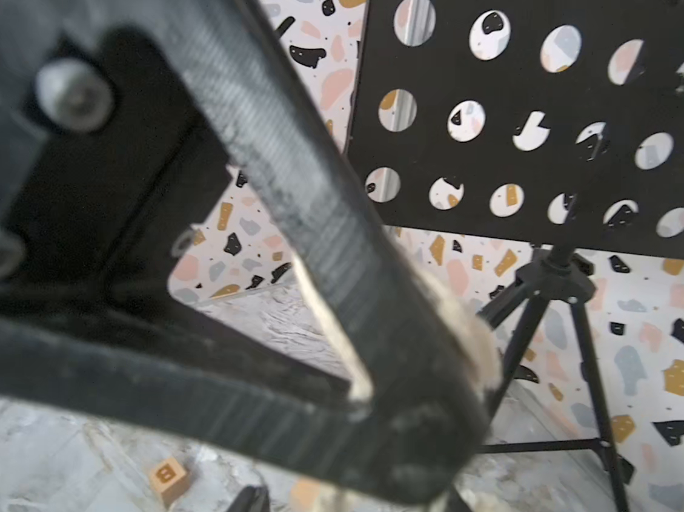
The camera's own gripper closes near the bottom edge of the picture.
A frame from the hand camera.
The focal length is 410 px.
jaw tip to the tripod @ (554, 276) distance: 31.1 cm
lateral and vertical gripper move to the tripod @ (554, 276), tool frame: right by 17.2 cm; down by 7.0 cm
